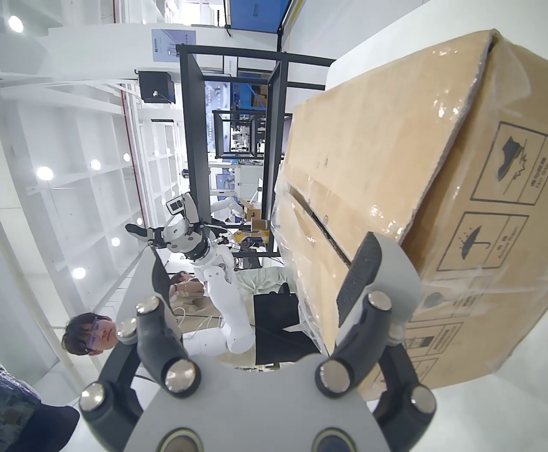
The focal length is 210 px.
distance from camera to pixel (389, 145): 0.120 meters
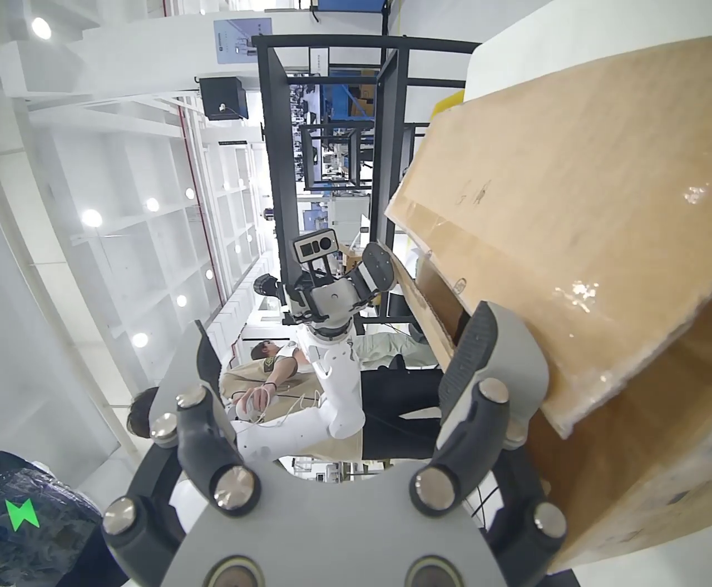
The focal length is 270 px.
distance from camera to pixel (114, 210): 3.534 meters
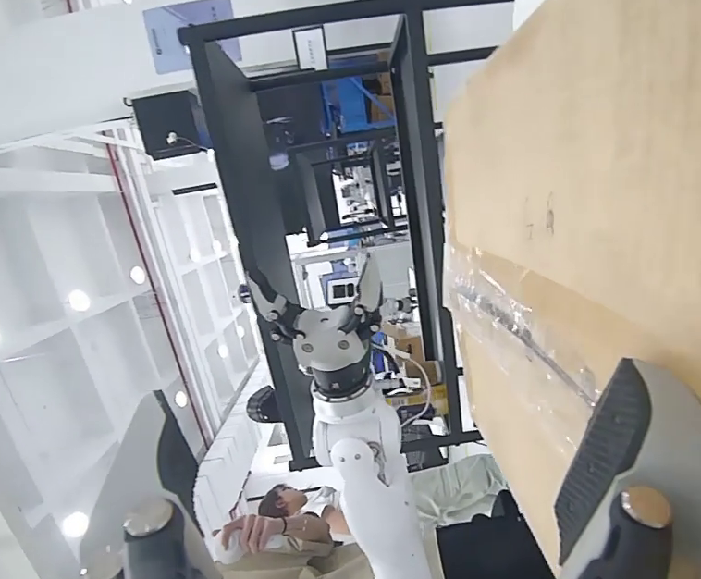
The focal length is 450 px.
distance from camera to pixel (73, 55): 3.570 meters
